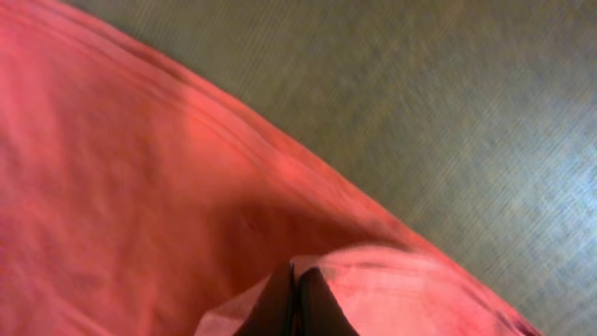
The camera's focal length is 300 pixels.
- Please report the distance between the lens and pixel (x=240, y=229). [m] No need to be exact.
- about 0.16 meters
- Please report the distance between the lens and pixel (x=414, y=52). [m] No need to be exact.
- about 0.14 meters
- Please report the distance between the lens and pixel (x=215, y=296). [m] No need to be exact.
- about 0.17 meters
